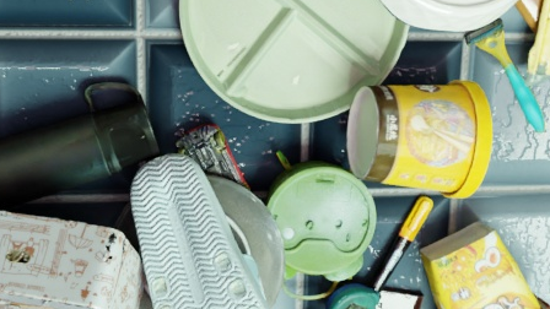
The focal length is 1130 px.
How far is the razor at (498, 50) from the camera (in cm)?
117.0
